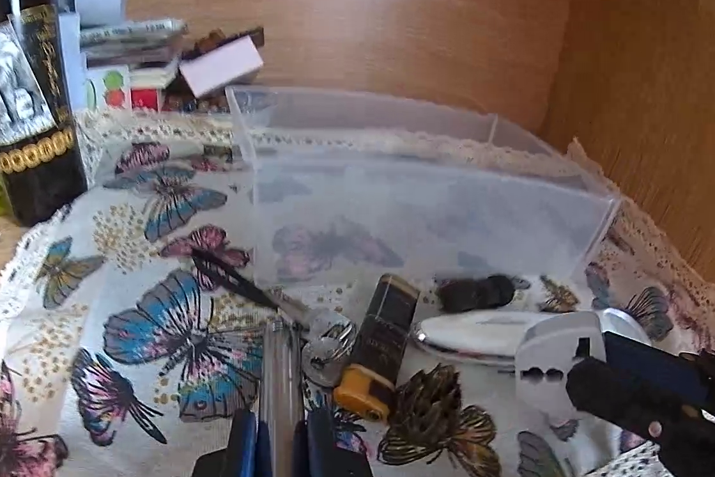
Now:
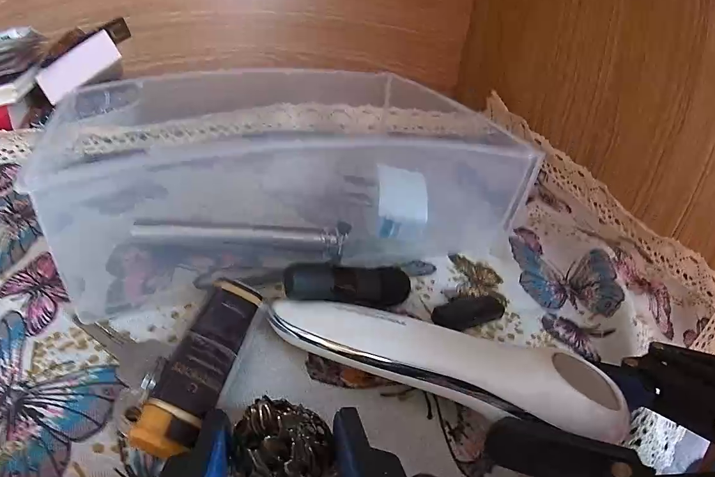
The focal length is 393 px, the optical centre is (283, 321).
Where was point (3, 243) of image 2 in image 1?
[159, 211]
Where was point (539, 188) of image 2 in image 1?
[610, 229]
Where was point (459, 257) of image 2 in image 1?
[546, 279]
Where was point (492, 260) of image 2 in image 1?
[571, 285]
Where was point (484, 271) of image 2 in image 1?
[565, 293]
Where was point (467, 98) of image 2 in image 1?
[550, 141]
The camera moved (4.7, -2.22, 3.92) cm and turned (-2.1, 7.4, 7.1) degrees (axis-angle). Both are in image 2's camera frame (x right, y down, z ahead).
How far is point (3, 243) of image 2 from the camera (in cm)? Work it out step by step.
Same point in image 1: (159, 211)
Lens distortion: too large to triangulate
Depth by eye ≈ 19.0 cm
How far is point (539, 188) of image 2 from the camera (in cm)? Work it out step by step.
Same point in image 1: (610, 229)
Lens distortion: too large to triangulate
Depth by eye ≈ 32.1 cm
